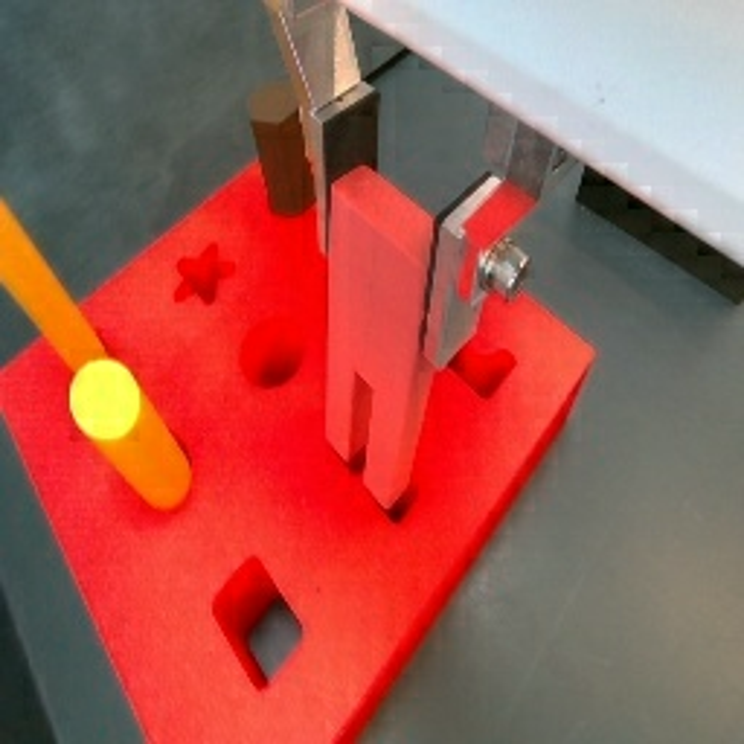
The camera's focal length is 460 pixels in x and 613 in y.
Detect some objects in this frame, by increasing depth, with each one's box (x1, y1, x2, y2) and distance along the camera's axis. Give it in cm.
yellow cylinder peg: [70, 360, 192, 509]; 17.4 cm
yellow cylinder peg: [0, 201, 105, 372]; 18.4 cm
red board with holes: [0, 166, 593, 744]; 23.4 cm
brown peg: [247, 81, 314, 215]; 24.9 cm

